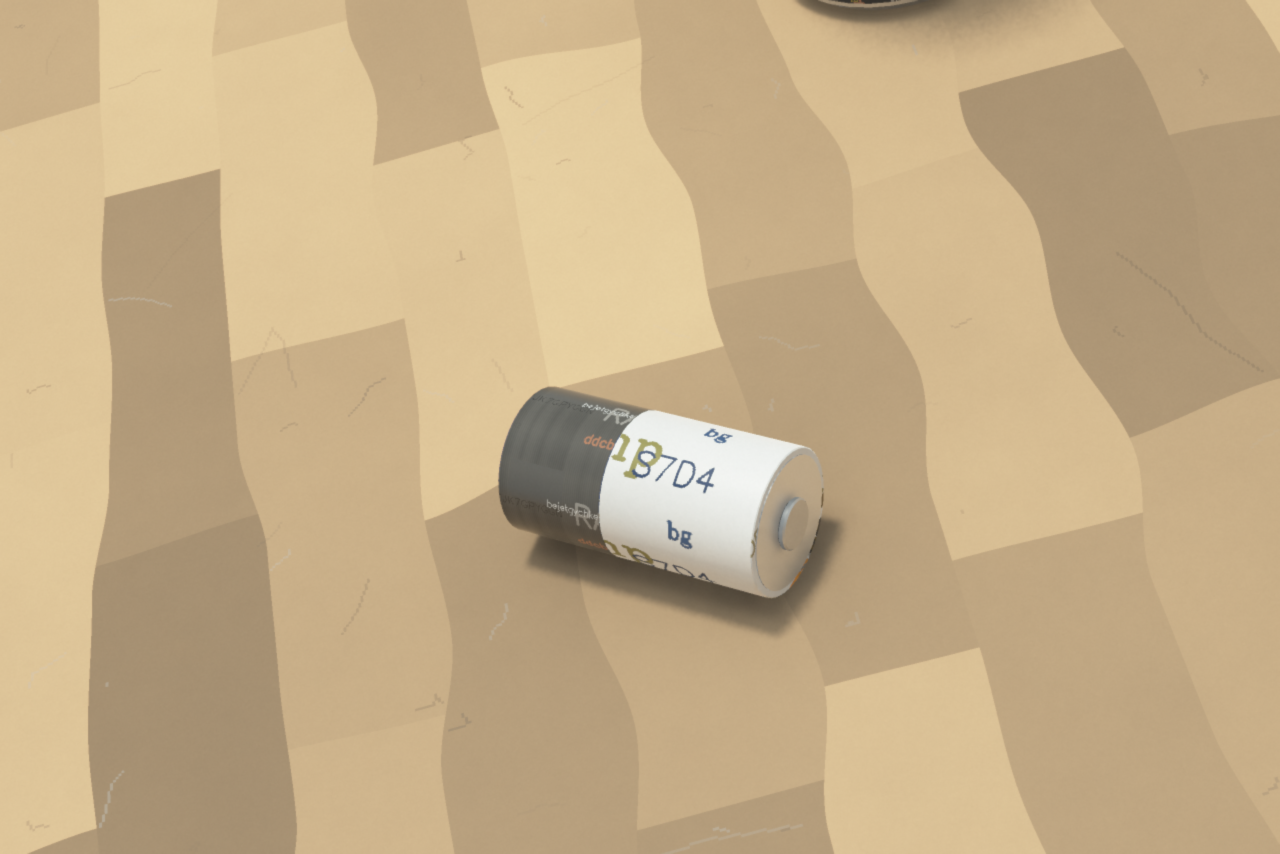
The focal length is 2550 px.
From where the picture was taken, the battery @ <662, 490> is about 421 mm away.
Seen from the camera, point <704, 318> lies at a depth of 481 mm.
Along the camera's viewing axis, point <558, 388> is 444 mm out.
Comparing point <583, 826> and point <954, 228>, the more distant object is point <954, 228>.
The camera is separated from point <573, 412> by 435 mm.
